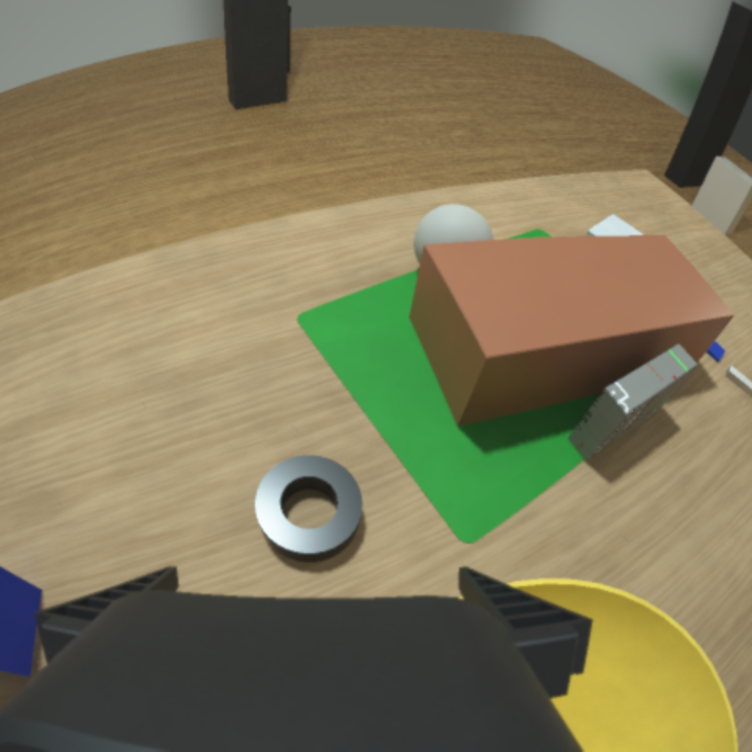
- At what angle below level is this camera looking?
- 52 deg.
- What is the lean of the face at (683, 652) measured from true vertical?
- 24 deg.
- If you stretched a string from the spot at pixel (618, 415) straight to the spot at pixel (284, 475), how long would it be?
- 20 cm.
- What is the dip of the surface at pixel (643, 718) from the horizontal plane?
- 48 deg.
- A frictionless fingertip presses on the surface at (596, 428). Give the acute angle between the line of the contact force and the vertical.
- 90 deg.
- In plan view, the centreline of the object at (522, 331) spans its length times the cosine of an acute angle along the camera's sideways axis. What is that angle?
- 16 deg.
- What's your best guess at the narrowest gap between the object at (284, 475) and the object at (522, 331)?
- 8 cm.
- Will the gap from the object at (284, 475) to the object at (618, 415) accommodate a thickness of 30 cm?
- No.
